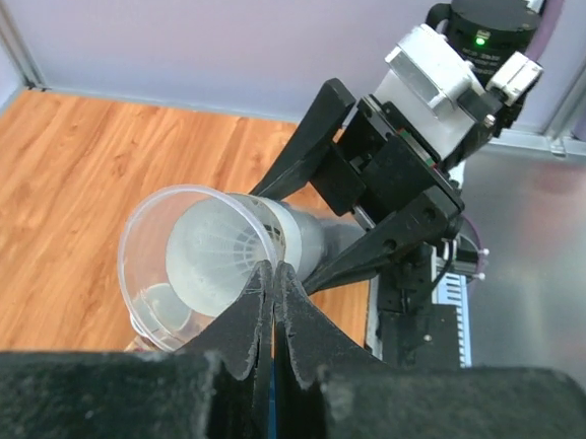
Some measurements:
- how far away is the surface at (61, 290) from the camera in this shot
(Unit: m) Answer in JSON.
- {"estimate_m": 0.592}
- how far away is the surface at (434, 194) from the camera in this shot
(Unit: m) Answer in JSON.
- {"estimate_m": 0.251}
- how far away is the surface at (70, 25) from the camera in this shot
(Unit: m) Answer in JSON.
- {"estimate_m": 0.791}
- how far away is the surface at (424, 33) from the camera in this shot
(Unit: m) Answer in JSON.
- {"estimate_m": 0.221}
